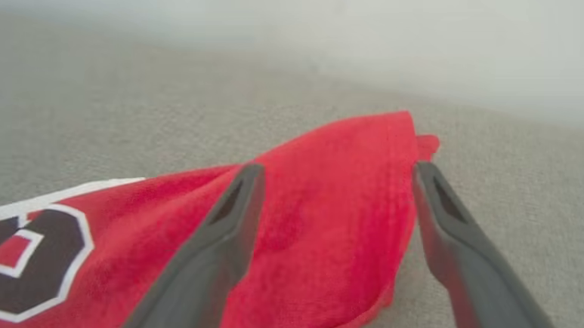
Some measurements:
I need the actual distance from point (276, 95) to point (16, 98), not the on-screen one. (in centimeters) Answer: approx. 17.8cm
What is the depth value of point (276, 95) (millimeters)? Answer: approx. 271mm
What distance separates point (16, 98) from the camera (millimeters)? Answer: approx. 280mm
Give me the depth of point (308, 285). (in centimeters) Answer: approx. 16.2cm
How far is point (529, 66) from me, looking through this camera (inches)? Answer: approx. 14.8in
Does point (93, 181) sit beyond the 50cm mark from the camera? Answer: no
